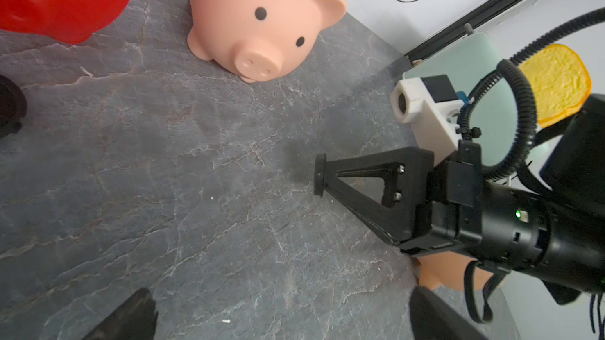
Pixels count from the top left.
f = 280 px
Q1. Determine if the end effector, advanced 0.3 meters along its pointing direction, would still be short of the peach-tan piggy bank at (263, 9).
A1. no

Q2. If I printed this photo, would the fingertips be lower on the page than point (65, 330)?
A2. No.

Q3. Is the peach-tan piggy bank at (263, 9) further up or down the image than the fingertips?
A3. In the image, the peach-tan piggy bank at (263, 9) appears further up.

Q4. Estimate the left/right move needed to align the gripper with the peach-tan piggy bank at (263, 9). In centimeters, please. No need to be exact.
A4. From here, 1 centimeter left.

